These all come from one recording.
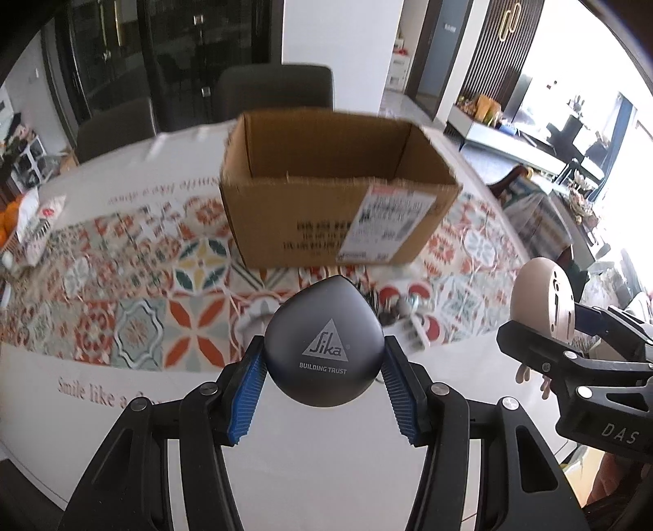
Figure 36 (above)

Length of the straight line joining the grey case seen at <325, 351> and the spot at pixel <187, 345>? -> 9.3 inches.
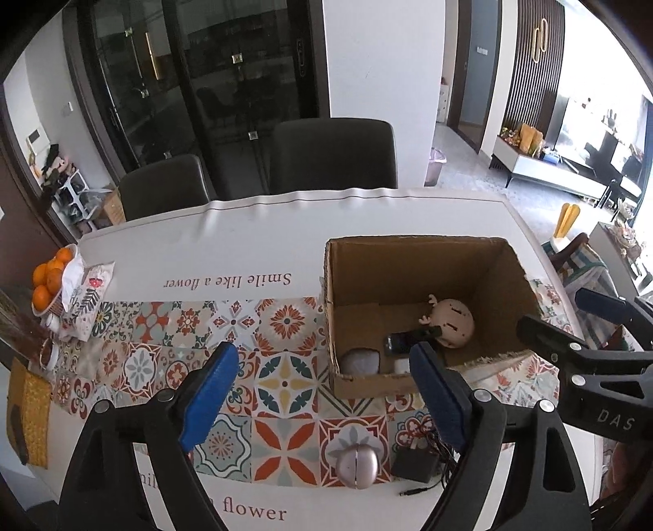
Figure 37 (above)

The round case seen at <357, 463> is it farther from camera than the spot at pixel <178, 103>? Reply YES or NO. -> NO.
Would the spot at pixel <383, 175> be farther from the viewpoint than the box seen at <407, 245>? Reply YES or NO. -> YES.
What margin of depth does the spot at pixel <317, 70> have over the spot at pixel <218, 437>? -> 24.5 inches.
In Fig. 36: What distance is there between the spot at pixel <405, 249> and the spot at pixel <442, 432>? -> 10.6 inches.
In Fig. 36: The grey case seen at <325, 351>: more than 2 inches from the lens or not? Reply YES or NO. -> YES.
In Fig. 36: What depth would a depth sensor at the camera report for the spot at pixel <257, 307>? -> 11.6 inches.
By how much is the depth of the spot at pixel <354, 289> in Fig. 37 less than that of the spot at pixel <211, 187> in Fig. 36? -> 2.1 inches.
